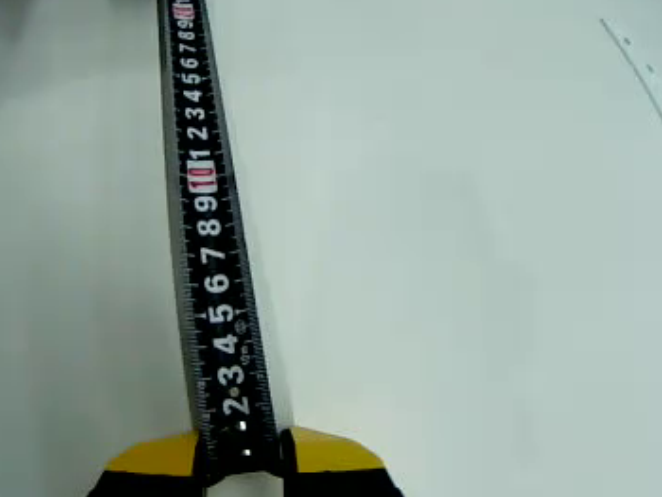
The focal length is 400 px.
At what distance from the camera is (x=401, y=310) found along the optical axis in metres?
0.150

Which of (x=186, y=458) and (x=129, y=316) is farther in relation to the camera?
(x=129, y=316)

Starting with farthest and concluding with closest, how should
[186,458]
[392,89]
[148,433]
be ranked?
1. [392,89]
2. [148,433]
3. [186,458]

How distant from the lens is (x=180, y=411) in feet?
0.401

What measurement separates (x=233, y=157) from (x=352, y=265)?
0.063 metres

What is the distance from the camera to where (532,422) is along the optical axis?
148 millimetres

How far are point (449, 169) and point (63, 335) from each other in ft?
0.571

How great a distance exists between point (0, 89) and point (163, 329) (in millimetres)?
158

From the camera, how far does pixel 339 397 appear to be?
0.135 m

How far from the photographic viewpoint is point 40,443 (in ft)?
0.346

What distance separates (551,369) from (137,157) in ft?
0.664

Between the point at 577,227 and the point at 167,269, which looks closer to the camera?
the point at 167,269

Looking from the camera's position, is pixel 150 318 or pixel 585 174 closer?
pixel 150 318

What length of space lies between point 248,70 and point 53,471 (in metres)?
0.190

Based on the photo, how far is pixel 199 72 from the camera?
0.152 metres

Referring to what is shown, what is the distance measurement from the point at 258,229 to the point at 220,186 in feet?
0.073

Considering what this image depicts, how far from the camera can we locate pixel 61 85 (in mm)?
149

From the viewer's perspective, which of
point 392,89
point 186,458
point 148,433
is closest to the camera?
point 186,458

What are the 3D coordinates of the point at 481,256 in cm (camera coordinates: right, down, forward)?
(6.5, 0.3, 16.4)

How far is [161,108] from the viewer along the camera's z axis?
5.99 inches

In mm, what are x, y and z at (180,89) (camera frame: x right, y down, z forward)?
(-59, -65, 144)

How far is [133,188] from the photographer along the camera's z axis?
142mm

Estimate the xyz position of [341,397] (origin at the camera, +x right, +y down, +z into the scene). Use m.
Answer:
(0.005, 0.053, 0.135)
